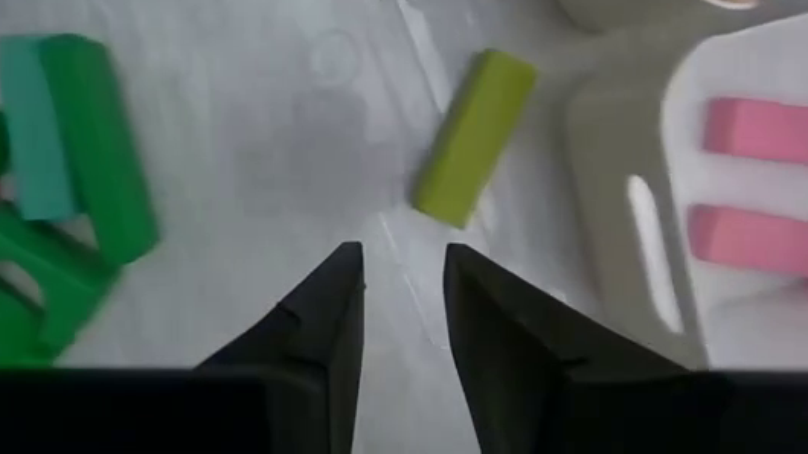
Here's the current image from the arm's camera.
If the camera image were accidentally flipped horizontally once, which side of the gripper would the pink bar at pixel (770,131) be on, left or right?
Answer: left
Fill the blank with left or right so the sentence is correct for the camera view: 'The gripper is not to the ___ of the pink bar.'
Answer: right
